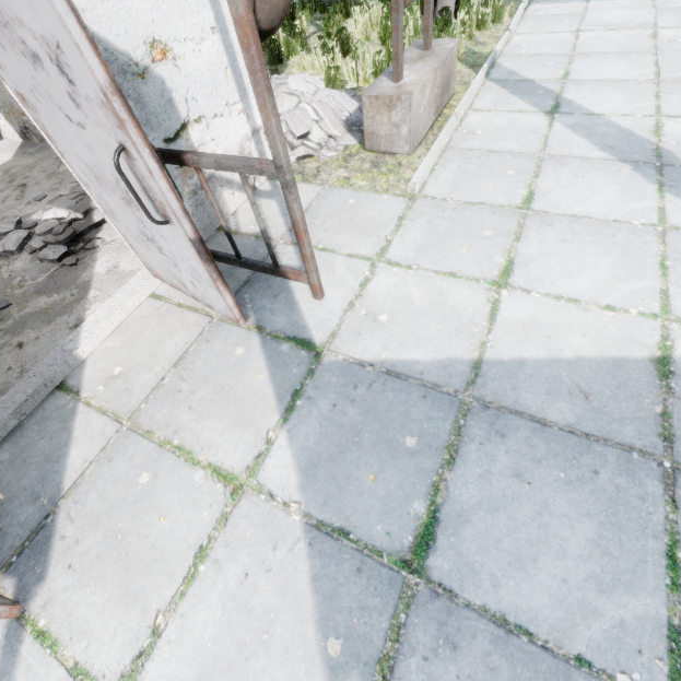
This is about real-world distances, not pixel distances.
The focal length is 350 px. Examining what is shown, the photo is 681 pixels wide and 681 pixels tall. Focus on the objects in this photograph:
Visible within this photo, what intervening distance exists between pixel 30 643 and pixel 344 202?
3784mm

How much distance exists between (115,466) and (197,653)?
116 centimetres

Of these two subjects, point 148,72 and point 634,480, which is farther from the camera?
point 148,72

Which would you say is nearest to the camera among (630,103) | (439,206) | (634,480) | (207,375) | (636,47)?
(634,480)

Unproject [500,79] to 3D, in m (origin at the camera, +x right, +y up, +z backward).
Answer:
(2.24, 3.67, -4.90)

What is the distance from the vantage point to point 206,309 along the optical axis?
293 centimetres

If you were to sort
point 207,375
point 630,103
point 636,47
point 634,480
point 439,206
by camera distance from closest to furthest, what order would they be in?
point 634,480, point 207,375, point 439,206, point 630,103, point 636,47

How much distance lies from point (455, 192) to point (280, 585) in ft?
11.3

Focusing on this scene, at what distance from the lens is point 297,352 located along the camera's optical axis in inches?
99.5

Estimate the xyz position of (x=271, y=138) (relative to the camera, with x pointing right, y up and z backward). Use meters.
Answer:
(-0.36, 1.07, -1.84)

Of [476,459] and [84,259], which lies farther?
[84,259]

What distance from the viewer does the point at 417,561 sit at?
1.67m

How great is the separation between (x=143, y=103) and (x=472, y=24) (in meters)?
6.05

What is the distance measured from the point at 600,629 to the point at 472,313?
5.76 ft

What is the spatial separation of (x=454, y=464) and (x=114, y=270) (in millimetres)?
3308

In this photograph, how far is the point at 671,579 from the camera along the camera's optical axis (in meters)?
1.50

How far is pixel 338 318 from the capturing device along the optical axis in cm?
266

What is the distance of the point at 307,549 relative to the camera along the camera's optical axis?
5.81 feet

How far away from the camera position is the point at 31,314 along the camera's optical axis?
3067 mm

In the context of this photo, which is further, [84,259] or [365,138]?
[365,138]

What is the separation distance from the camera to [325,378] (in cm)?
236

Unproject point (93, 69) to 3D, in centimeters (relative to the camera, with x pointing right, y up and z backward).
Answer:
(-97, 106, -137)

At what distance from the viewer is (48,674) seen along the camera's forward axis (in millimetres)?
1615
